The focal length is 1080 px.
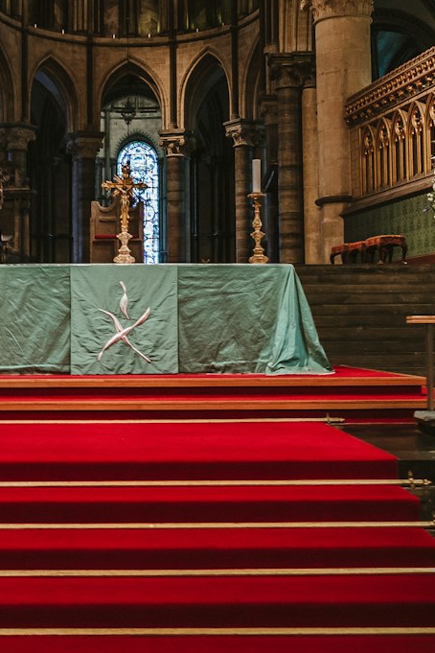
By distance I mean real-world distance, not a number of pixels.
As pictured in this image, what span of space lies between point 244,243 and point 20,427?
76.4 ft

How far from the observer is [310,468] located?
516 centimetres

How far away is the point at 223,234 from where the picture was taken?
118 feet

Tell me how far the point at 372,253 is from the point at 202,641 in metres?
13.4

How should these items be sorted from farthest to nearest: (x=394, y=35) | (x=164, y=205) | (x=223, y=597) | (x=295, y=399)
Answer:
(x=164, y=205)
(x=394, y=35)
(x=295, y=399)
(x=223, y=597)

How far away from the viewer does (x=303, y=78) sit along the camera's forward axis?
22.8 m

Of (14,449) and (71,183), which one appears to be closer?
(14,449)

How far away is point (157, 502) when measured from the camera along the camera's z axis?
15.6ft

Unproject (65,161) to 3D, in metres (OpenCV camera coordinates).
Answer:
(-5.10, -5.54, 35.84)

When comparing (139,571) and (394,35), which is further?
(394,35)

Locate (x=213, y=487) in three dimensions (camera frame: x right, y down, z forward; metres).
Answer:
(-0.02, 0.72, 4.97)

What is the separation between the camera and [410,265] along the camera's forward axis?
1415 cm

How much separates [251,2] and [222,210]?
8.78 m

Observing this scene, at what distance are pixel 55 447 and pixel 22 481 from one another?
18.0 inches

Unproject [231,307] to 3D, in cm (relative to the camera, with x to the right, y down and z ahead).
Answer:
(10, -14, 793)

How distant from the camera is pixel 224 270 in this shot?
781cm

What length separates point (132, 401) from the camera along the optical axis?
6.71 meters

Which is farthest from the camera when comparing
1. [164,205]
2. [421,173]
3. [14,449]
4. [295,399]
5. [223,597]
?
[164,205]

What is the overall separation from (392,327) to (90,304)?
3.65 m

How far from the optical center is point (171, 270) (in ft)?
25.6

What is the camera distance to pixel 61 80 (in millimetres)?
31130

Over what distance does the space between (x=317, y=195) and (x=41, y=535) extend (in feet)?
53.5

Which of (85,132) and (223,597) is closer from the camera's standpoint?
(223,597)
